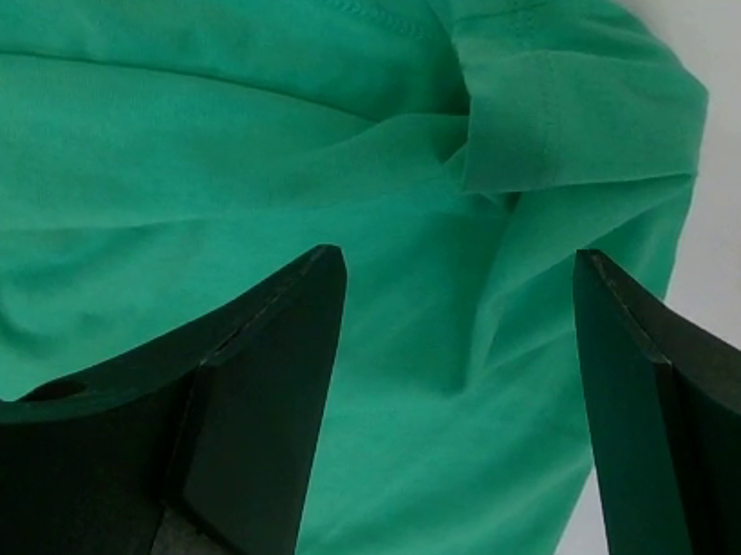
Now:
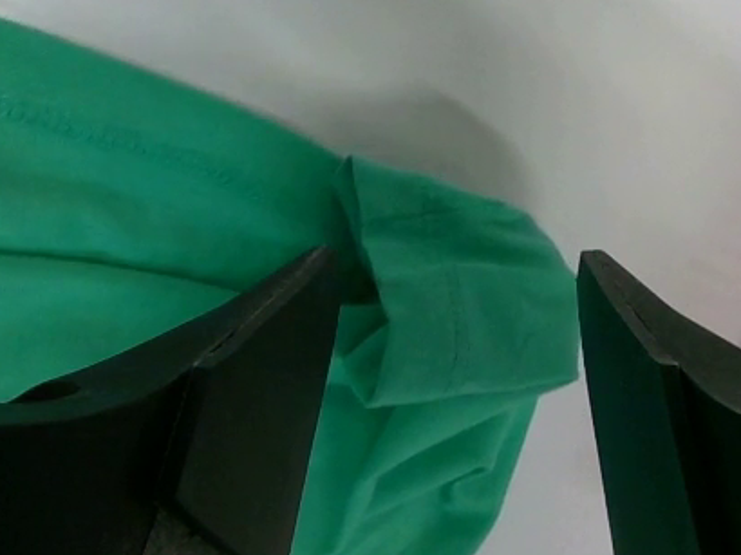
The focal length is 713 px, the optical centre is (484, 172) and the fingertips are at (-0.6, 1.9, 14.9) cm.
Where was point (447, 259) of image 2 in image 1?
[539, 51]
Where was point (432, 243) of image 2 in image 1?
[523, 37]
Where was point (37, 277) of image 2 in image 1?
[159, 89]
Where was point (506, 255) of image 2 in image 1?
[606, 47]
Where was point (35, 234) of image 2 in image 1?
[154, 49]
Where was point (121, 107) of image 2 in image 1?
out of view
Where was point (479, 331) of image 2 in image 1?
[575, 117]
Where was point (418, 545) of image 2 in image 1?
[558, 400]
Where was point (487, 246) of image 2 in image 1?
[582, 38]
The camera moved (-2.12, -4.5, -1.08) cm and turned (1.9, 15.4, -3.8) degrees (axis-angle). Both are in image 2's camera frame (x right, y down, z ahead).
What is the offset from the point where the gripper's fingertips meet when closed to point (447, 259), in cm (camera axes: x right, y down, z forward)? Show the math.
Same point in image 1: (539, 51)
Lens distortion: small
With the camera's turn undone = (539, 51) rotated by (-1.9, -15.4, 3.8) degrees = (353, 71)
Disparity in y = 71 - 259 = -188 px
Pixels from centre = 71 - 172 = -101 px
Depth = (focal length · move down - pixels from centre · move ahead) / disparity = (713 · (-4.5) - (-101) · (-1.08)) / (-188) = (-3208.5 - 109.08) / (-188) = -3317.58 / (-188) = 17.6 cm
Right of the camera = (x - centre x) · depth / focal length = (447 - 484) · 17.6 / 713 = -0.9 cm
Down from the camera = (y - centre y) · depth / focal length = (259 - 172) · 17.6 / 713 = 2.1 cm
Offset = (right, down, depth) - fingertips = (-0.9, 2.1, 17.6) - (-0.6, 1.9, 14.9) = (-0.3, 0.2, 2.7) cm
Between the fingers? no
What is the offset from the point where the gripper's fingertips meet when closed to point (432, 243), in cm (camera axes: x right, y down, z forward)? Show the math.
Same point in image 1: (523, 37)
Lens distortion: small
With the camera's turn undone = (523, 37) rotated by (-1.9, -15.4, 3.8) degrees = (338, 55)
Disparity in y = 55 - 243 = -188 px
Pixels from centre = 55 - 172 = -117 px
Depth = (focal length · move down - pixels from centre · move ahead) / disparity = (713 · (-4.5) - (-117) · (-1.08)) / (-188) = (-3208.5 - 126.36) / (-188) = -3334.86 / (-188) = 17.7 cm
Right of the camera = (x - centre x) · depth / focal length = (432 - 484) · 17.7 / 713 = -1.3 cm
Down from the camera = (y - centre y) · depth / focal length = (243 - 172) · 17.7 / 713 = 1.8 cm
Offset = (right, down, depth) - fingertips = (-1.3, 1.8, 17.7) - (-0.6, 1.9, 14.9) = (-0.7, -0.1, 2.8) cm
Between the fingers? no
